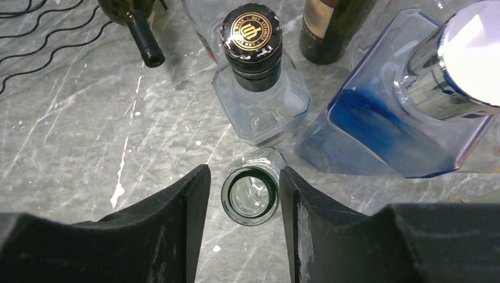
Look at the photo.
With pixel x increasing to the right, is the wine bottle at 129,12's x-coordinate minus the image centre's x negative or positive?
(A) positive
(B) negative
(B)
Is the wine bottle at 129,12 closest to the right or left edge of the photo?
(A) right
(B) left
(B)
